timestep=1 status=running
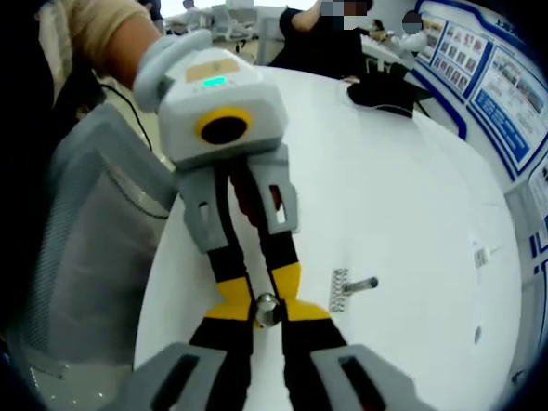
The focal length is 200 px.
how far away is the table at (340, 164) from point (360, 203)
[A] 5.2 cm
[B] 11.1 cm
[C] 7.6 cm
C
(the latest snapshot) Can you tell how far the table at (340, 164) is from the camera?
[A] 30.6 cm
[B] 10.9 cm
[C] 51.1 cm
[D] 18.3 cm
A
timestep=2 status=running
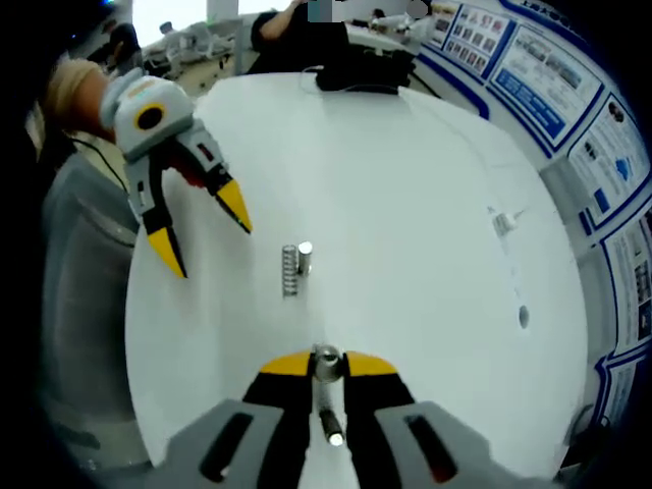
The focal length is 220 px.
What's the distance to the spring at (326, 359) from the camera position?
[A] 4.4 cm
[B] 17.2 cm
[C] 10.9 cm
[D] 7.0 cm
C
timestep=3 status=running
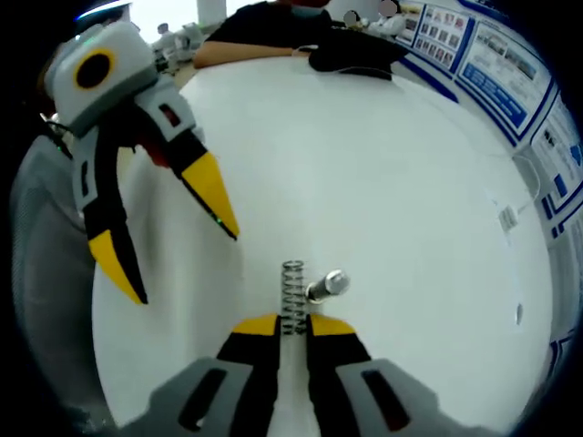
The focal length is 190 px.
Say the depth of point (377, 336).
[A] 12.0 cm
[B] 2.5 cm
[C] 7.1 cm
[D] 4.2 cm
A
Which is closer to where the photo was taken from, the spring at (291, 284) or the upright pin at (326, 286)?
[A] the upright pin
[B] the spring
A
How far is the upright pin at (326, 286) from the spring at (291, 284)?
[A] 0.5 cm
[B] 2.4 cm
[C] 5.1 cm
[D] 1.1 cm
C
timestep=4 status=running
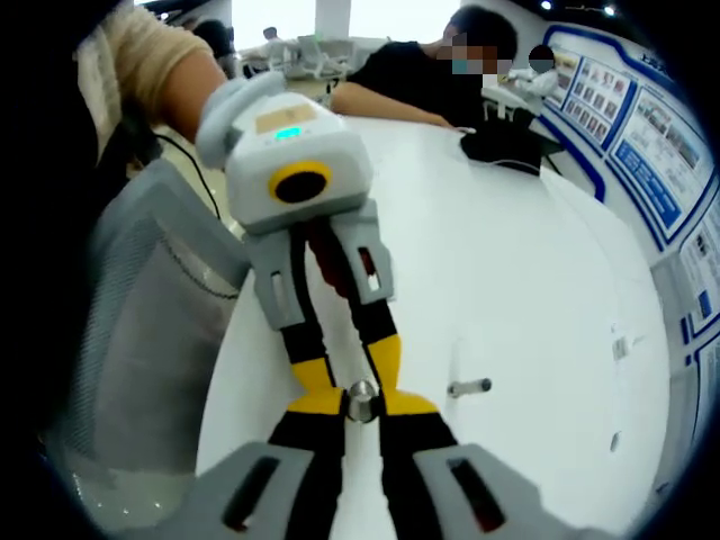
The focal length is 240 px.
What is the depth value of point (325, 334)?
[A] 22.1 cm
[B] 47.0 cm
A
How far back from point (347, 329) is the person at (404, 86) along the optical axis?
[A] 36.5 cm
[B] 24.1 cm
B
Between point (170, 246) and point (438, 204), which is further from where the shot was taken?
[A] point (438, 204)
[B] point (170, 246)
A
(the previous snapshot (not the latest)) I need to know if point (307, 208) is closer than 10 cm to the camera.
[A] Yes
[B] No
B
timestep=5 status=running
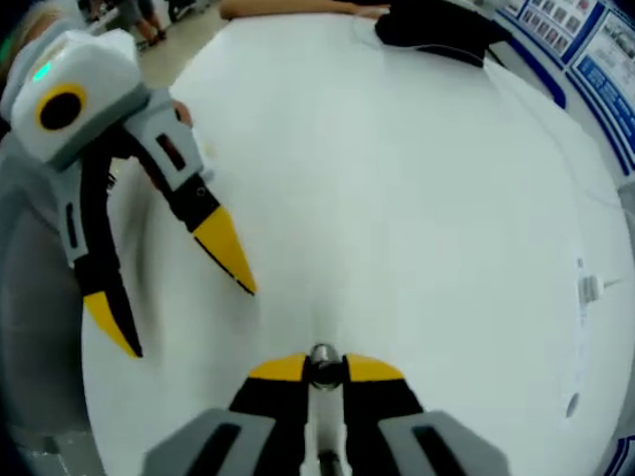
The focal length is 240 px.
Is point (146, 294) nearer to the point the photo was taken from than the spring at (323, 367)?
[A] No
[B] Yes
A
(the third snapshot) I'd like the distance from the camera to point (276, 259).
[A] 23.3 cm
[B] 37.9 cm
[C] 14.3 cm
C
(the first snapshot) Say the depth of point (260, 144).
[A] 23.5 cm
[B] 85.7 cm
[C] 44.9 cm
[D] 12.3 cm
D
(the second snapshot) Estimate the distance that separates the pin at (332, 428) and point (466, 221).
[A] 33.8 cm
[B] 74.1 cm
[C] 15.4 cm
A
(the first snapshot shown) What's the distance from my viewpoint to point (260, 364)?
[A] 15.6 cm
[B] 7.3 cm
A
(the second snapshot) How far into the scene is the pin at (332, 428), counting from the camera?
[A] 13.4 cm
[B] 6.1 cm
A
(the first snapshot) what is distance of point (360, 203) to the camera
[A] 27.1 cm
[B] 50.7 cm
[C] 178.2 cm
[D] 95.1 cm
A
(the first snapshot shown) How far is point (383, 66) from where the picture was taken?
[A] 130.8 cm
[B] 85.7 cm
A
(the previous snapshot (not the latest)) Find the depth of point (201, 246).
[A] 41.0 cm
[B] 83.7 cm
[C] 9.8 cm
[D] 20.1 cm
D
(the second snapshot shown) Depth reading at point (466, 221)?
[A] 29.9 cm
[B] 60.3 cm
A
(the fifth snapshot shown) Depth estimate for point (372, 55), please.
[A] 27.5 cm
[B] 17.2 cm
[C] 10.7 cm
A
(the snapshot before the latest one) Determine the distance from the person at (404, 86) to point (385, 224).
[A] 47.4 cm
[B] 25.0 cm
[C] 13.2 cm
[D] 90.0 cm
A
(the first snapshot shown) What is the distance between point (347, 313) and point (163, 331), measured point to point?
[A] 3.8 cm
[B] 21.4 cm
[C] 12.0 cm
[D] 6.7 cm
B
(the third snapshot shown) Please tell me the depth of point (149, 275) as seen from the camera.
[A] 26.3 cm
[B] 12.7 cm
B
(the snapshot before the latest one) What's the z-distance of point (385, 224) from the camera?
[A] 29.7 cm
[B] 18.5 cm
A
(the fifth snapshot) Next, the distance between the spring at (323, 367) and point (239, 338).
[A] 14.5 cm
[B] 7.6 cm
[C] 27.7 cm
B
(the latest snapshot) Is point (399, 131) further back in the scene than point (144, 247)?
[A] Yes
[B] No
A
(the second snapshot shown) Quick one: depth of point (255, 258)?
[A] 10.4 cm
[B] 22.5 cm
B
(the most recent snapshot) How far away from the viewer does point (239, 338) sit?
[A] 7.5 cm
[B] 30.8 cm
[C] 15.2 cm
C
